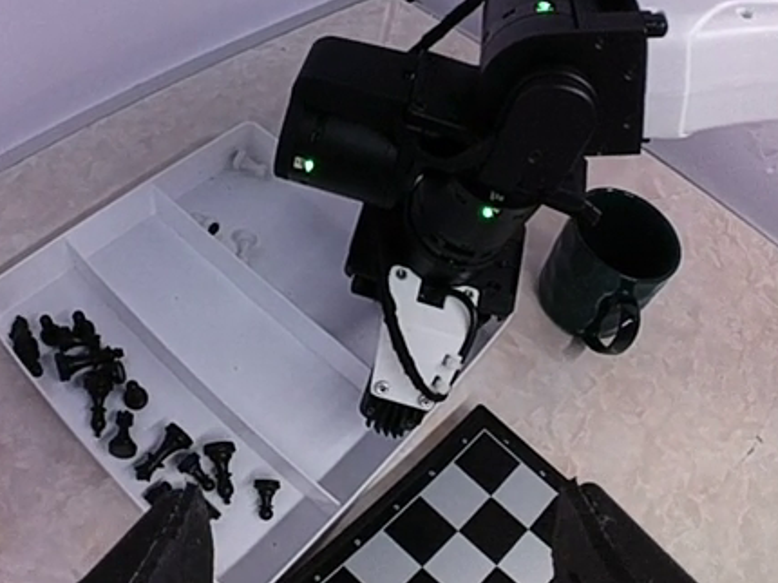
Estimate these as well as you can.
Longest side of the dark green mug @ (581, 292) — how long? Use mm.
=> 115 mm.
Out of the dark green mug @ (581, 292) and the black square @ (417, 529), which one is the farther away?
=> The dark green mug.
